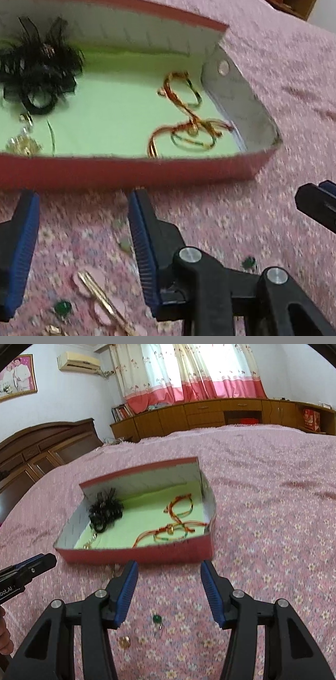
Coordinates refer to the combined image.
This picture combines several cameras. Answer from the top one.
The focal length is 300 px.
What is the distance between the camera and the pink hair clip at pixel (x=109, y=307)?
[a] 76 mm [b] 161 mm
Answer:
b
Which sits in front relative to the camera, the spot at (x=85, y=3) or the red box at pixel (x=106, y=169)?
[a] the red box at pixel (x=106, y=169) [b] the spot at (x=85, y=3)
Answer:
a
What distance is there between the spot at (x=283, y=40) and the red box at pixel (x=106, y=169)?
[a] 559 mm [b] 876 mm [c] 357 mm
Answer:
a
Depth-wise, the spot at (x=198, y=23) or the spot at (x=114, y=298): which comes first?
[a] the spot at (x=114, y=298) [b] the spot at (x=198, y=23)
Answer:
a
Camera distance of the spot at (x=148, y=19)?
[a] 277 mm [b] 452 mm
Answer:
a
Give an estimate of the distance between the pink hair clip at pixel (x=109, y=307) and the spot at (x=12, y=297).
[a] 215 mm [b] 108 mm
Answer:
b
